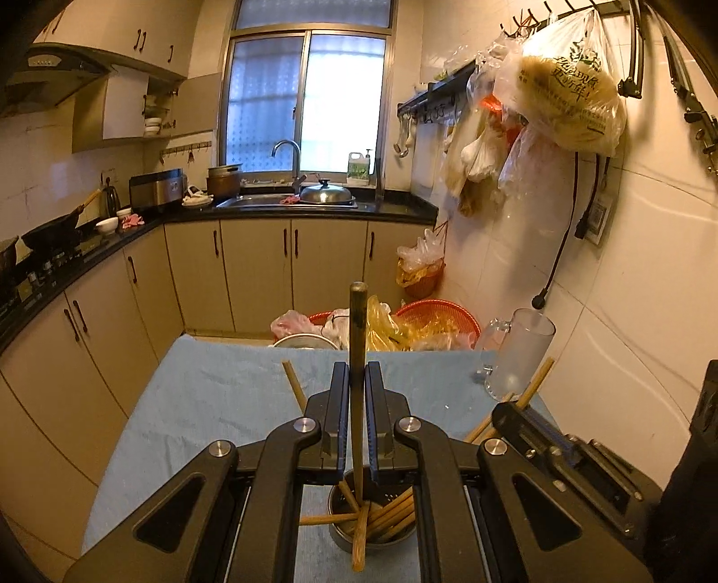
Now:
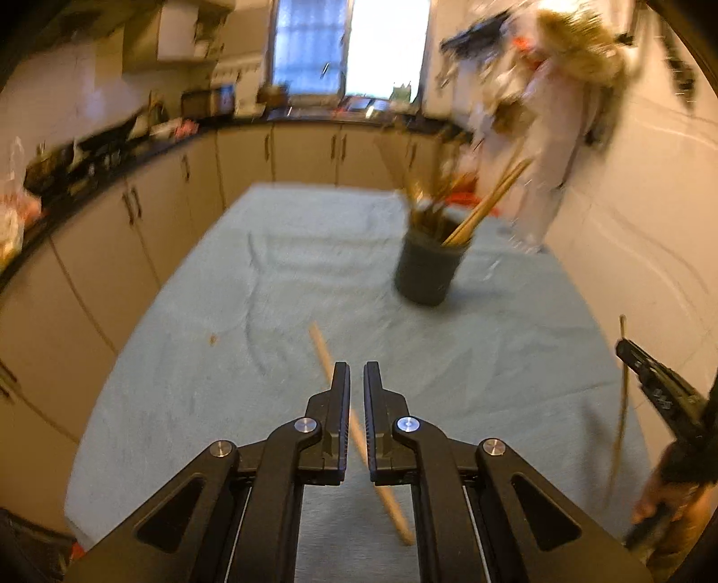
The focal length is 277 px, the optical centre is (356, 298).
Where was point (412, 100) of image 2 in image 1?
[370, 172]
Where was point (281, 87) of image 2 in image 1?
[232, 168]
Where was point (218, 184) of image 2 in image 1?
[171, 282]
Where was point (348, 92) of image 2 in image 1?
[302, 170]
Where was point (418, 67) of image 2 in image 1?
[375, 134]
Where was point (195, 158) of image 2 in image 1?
[142, 258]
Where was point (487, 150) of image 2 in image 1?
[453, 234]
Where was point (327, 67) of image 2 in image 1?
[281, 142]
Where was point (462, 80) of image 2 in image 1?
[421, 146]
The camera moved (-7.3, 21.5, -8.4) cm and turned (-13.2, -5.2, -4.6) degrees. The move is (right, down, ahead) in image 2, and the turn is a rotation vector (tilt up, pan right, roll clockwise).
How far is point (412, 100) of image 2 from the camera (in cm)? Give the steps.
Same point in image 1: (370, 172)
Lens distortion: too large to triangulate
Depth ≈ 154.4 cm
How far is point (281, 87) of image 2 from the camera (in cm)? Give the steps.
Same point in image 1: (232, 168)
Lens distortion: too large to triangulate
Depth ≈ 133.7 cm
